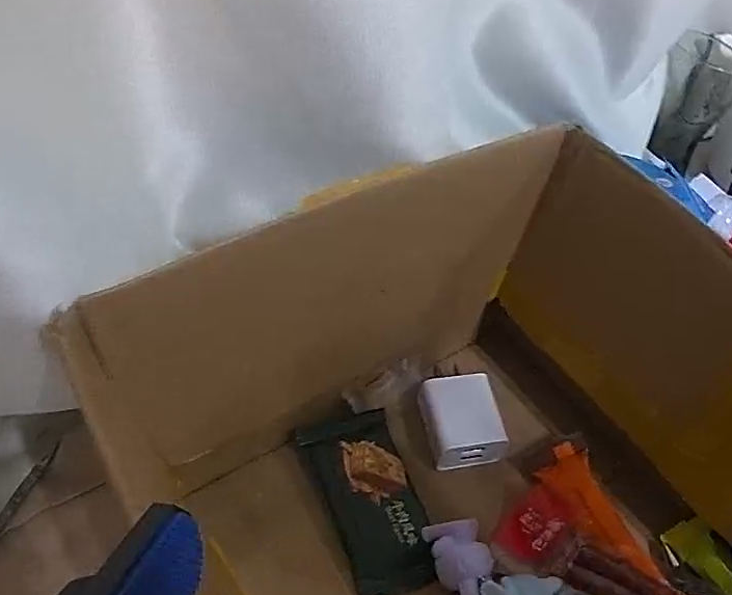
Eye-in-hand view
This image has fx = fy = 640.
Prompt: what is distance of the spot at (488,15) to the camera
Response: about 14.1 inches

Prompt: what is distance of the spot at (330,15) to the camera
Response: about 9.6 inches

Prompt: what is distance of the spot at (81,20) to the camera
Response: about 7.4 inches

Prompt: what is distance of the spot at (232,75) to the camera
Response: about 10.0 inches

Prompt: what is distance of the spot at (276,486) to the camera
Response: about 12.5 inches

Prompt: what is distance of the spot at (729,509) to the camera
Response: about 10.2 inches

